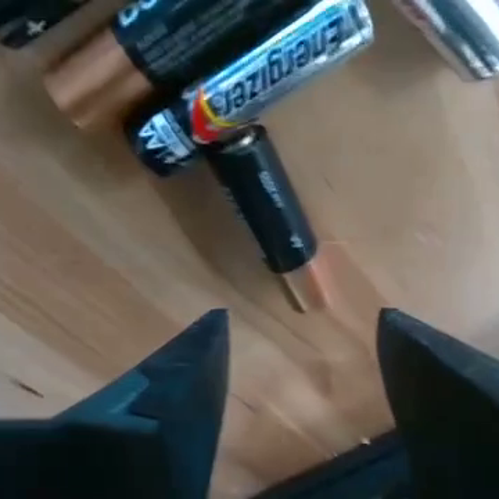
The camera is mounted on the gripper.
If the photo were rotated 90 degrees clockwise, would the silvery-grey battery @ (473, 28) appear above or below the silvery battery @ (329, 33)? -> below
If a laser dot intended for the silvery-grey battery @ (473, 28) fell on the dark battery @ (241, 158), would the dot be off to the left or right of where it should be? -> left
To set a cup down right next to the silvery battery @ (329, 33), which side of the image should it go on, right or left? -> right
